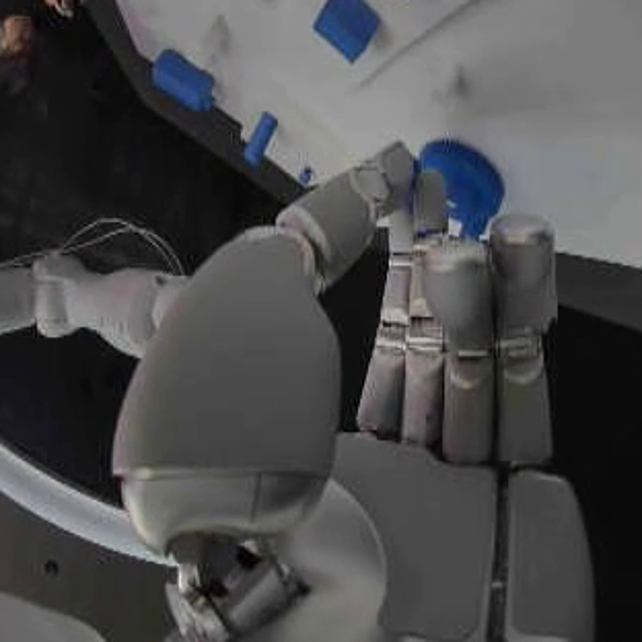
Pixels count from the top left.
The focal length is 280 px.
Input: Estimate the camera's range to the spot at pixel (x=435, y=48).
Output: 8.8 cm
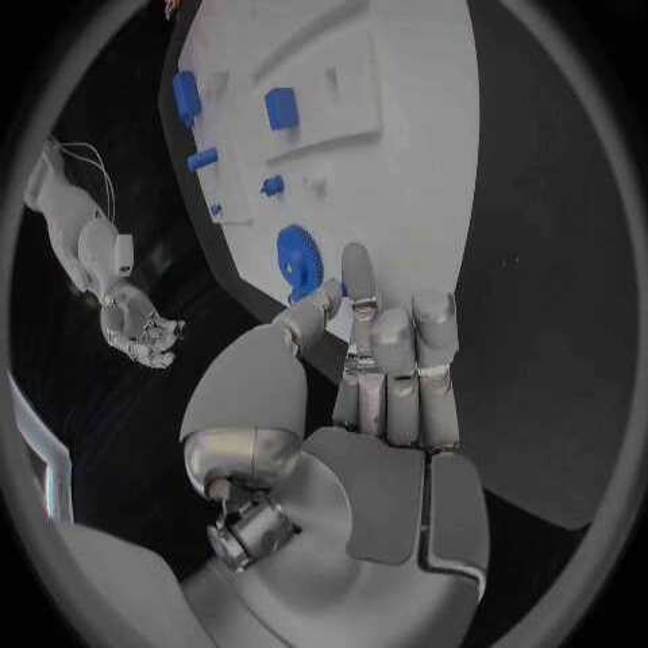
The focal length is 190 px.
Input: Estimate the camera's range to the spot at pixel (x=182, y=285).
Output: 108.6 cm
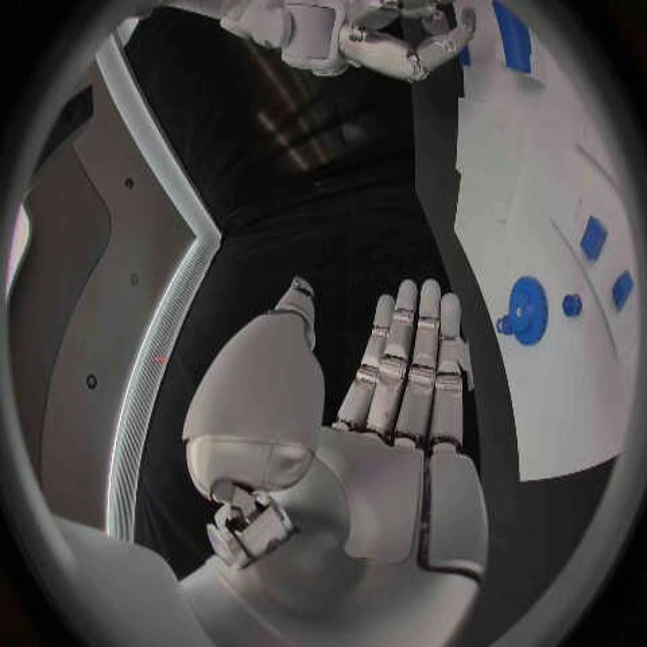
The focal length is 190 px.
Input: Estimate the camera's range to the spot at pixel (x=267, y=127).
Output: 99.2 cm
